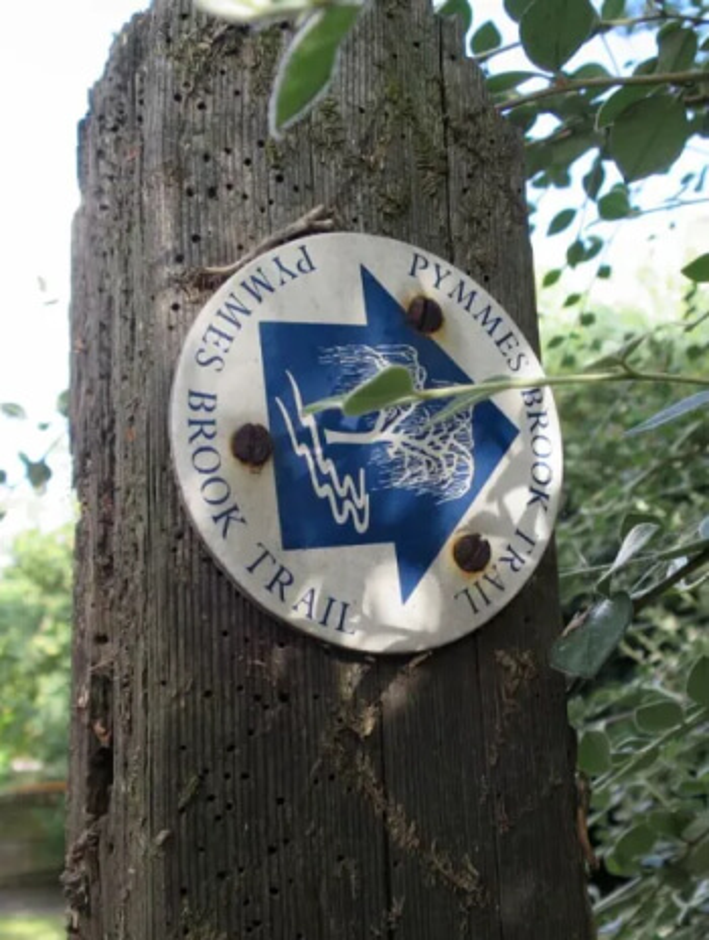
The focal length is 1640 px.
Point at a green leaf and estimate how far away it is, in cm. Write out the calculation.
Location: (649, 136)
Edge pixels: (620, 171), (677, 102)
Apparent size = sqrt((677 - 620)**2 + (171 - 102)**2) = 89 px
Real size ~ 2.7 cm
Depth = focal length * real size / apparent size = 1640 * 2.7 / 89 = 49.8 cm
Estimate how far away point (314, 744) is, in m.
0.408
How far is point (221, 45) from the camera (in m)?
0.437
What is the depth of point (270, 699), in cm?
40.6
